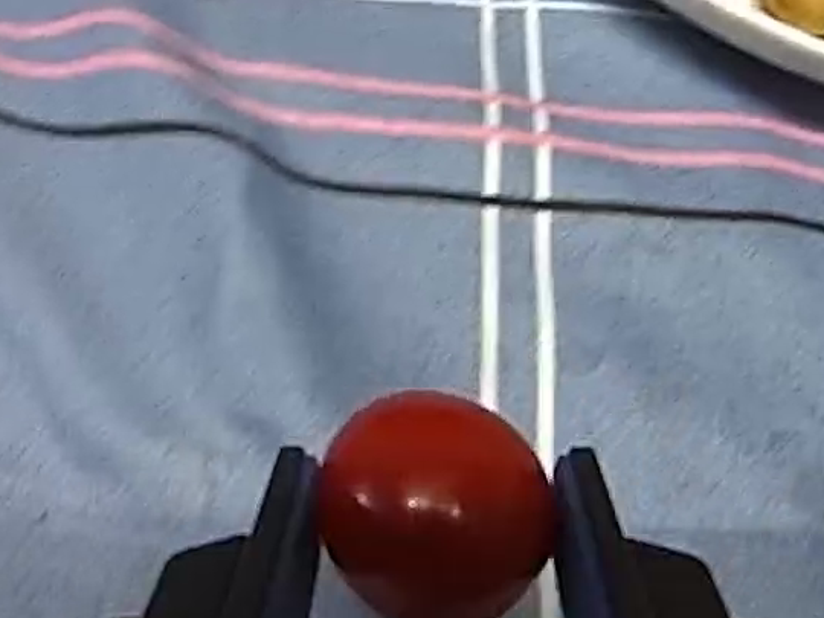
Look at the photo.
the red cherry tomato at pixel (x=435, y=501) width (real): 3.1 centimetres
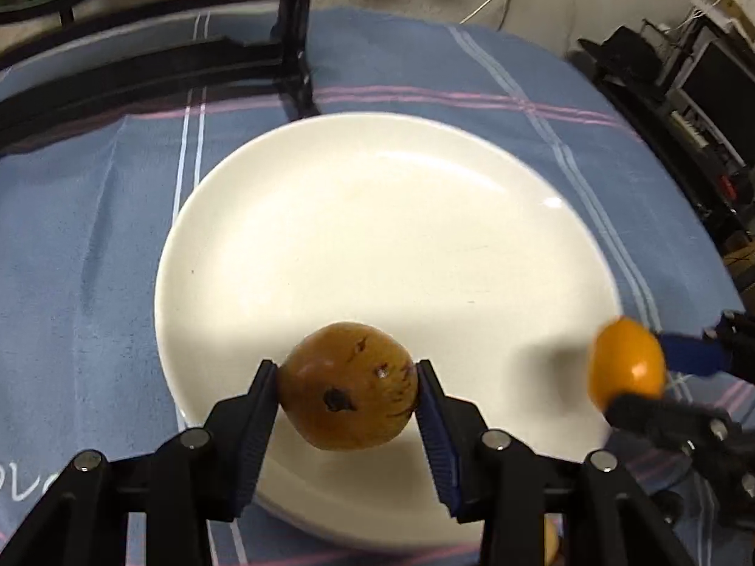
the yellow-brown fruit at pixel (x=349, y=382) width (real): 4.3 centimetres
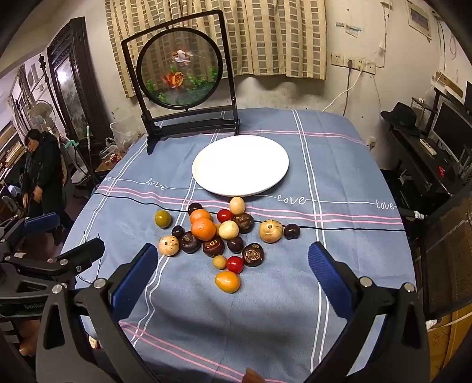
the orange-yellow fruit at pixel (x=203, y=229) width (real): 4.7 centimetres
